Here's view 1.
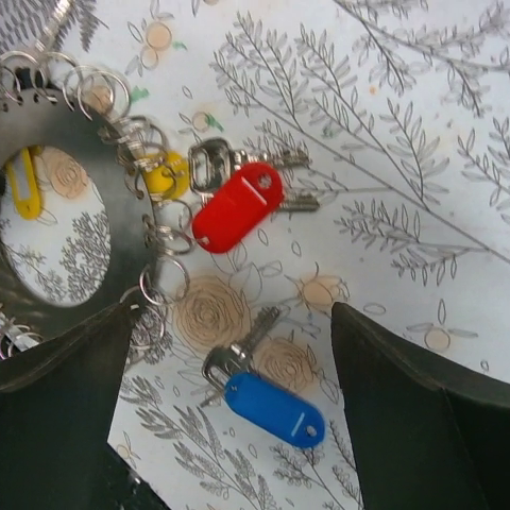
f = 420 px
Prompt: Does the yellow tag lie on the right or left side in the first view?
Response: left

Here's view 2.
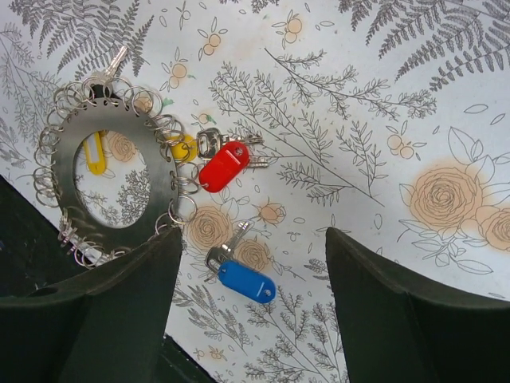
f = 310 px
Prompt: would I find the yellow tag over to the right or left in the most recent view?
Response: left

